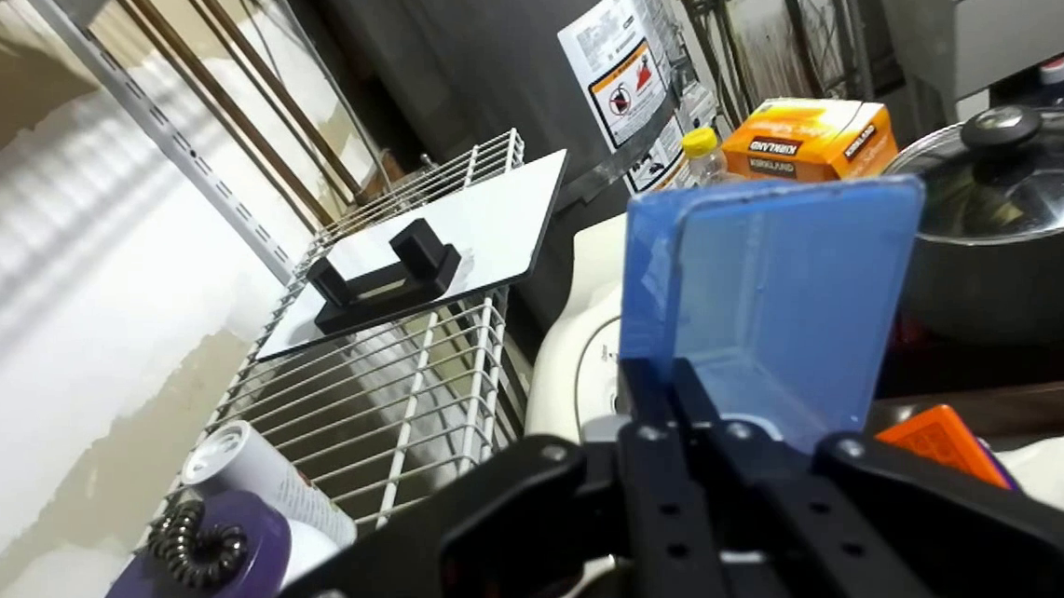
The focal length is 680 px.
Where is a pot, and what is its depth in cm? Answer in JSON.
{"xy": [1016, 272], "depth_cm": 51.3}
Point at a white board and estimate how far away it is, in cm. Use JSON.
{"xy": [490, 219], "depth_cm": 61.4}
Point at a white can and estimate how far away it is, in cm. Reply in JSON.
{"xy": [234, 463], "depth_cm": 33.0}
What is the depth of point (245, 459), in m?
0.334
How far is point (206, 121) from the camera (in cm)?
79.3
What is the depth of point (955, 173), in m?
0.562
